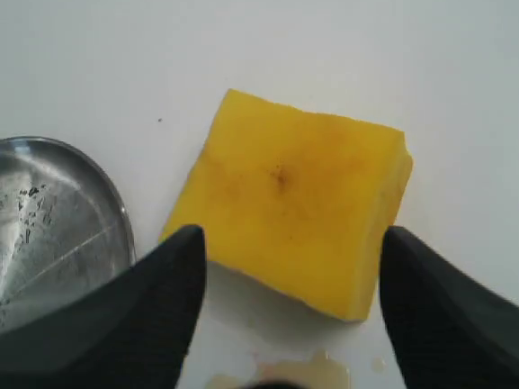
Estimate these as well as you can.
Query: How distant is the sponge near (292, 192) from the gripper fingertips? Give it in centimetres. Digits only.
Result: 12.5
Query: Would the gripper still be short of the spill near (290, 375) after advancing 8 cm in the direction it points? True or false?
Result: True.
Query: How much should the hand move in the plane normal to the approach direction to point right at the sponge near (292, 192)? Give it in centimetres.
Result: right 0.3 and down 3.0
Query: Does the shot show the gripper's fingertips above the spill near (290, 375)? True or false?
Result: True.
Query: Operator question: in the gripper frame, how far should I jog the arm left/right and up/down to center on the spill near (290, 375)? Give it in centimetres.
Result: right 0.2 and down 14.5
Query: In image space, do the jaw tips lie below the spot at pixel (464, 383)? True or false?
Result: False.
